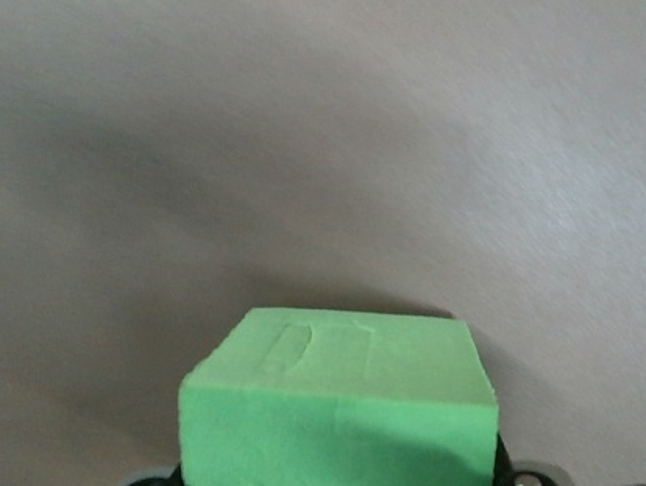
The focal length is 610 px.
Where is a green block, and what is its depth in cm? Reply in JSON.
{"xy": [339, 430], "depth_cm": 11.1}
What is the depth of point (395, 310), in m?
0.17
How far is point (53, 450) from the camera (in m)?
0.17
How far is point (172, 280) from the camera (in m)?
0.17
